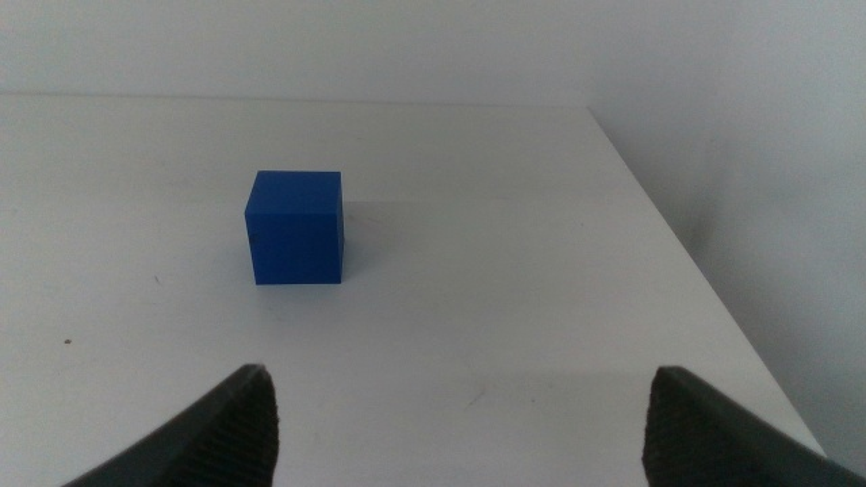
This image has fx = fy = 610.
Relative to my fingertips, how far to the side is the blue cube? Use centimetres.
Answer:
left: 8.7
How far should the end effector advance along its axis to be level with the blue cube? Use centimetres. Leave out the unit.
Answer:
23.7
